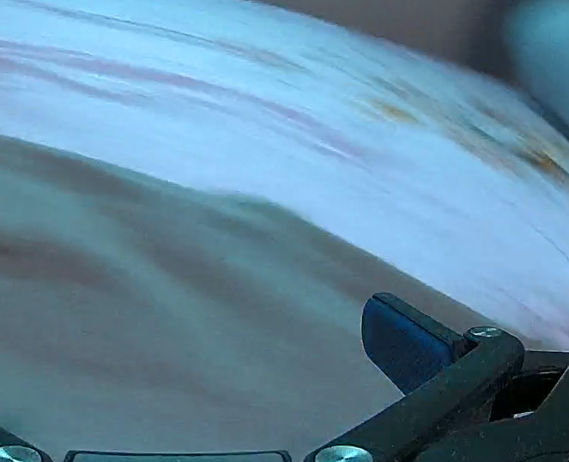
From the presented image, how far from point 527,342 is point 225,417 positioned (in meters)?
0.25

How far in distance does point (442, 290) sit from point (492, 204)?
234 mm

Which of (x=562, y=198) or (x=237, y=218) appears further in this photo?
(x=562, y=198)

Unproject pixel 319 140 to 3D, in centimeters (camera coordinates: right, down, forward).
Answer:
(3.8, -9.5, 59.9)

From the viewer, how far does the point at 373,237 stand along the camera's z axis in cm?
45.9

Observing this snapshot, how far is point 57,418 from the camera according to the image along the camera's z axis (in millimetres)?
210

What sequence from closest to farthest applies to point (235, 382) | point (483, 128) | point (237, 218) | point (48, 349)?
point (48, 349) < point (235, 382) < point (237, 218) < point (483, 128)

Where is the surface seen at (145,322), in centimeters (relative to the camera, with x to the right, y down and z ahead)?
(-6.8, 4.6, 27.4)

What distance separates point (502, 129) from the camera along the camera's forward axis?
0.95m

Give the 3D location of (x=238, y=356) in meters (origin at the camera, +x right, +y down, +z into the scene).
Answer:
(-0.022, 0.064, 0.284)

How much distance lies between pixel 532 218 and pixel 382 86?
37.9 cm

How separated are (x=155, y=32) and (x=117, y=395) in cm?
65.5

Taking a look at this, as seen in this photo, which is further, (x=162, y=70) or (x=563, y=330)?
(x=162, y=70)

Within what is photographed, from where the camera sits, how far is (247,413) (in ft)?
0.84

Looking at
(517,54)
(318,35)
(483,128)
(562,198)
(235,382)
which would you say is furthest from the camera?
(517,54)

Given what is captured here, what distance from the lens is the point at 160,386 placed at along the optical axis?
24.8cm

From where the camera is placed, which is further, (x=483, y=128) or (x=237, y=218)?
(x=483, y=128)

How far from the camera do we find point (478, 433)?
0.234 ft

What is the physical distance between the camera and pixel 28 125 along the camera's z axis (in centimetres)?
43.2

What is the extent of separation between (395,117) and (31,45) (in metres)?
0.49

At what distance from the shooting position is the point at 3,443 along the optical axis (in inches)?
2.51

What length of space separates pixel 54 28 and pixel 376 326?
68.2 cm

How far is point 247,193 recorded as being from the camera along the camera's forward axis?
0.45 m
